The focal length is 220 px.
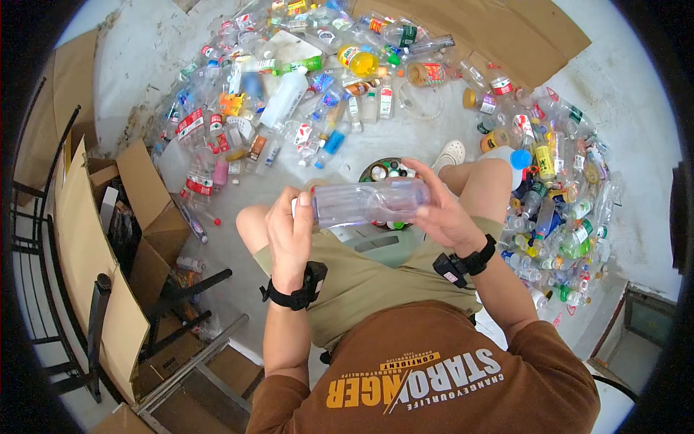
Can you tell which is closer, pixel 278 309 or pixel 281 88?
pixel 278 309

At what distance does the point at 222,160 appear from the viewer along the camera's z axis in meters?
0.849

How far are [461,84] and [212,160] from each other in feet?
3.918

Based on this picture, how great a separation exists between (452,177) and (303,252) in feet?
1.649

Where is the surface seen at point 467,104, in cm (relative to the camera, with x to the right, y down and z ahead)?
(51.2, -48.9, 77.9)

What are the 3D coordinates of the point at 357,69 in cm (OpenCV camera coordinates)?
(3.2, -59.5, 75.4)

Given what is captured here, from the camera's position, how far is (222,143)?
0.787 metres

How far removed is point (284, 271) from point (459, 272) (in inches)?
10.87

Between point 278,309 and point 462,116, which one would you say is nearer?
point 278,309

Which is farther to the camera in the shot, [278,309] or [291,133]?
[291,133]

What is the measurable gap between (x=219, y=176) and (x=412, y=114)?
2.883ft

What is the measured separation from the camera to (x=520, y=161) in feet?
1.771

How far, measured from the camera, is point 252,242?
448 millimetres

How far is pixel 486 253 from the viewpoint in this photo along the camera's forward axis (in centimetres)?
29.2

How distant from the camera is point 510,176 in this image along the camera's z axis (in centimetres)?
40.9

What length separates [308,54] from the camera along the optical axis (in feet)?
2.605

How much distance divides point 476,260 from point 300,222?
262mm

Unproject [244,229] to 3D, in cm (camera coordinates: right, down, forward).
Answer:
(-23.0, 2.6, 45.0)

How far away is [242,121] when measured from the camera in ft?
2.651

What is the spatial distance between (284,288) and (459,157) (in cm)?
82.4

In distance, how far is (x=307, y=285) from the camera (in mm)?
321
